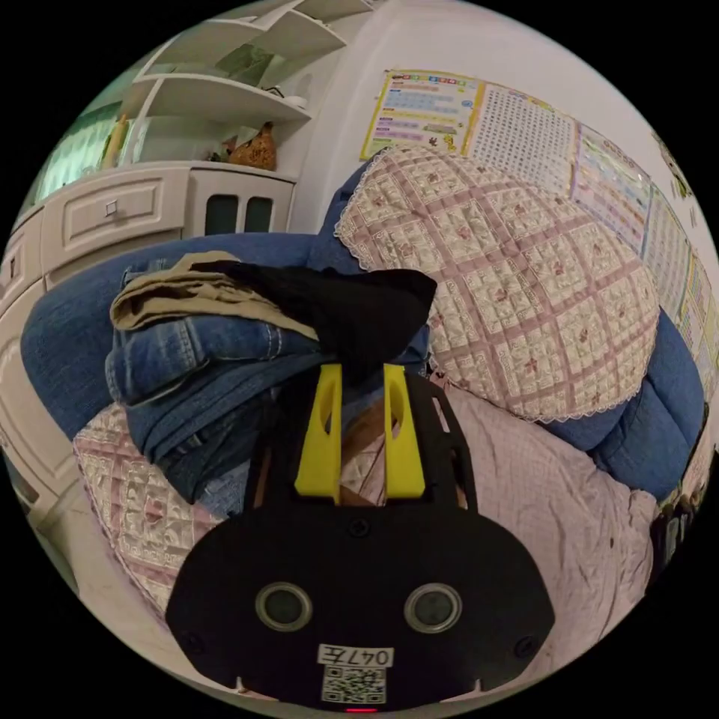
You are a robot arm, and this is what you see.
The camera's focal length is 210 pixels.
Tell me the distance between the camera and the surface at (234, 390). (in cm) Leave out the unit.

22.5

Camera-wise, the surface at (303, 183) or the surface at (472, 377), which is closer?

surface at (472, 377)

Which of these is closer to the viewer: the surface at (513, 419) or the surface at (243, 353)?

surface at (243, 353)

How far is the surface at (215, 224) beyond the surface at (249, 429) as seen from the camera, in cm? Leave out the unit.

65.1

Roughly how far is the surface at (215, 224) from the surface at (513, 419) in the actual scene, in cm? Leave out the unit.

182.5

